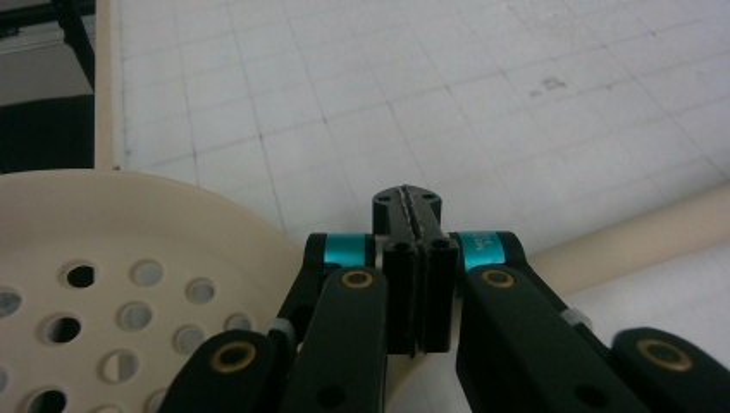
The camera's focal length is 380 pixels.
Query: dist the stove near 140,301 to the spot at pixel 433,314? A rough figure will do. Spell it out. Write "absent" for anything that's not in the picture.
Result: absent
Query: Next, the distance between the handle near 637,228 and the spot at pixel 424,67. A rough figure will do. Spell it out. Write "absent" for anything that's not in the picture.
Result: Ninety-one millimetres.
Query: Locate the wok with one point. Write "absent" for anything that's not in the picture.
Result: absent
